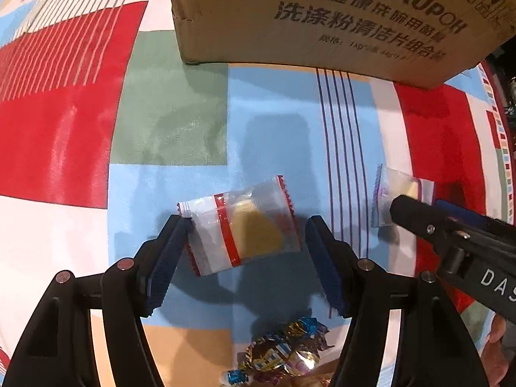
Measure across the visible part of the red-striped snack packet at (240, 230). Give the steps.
Actual size ≈ 3.9 cm
Endpoints: (230, 191), (248, 260)
Size in pixels = √((248 − 230)² + (260 − 191)²) = 71 px
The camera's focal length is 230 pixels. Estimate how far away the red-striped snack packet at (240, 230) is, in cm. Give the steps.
Depth = focal length × actual size ÷ size in pixels = 230 × 3.9 ÷ 71 = 12.6 cm
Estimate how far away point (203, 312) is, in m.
0.11
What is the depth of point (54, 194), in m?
0.11
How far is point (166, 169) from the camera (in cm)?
12.6
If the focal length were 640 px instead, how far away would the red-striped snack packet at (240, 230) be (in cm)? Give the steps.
Depth = focal length × actual size ÷ size in pixels = 640 × 3.9 ÷ 71 = 35.2 cm
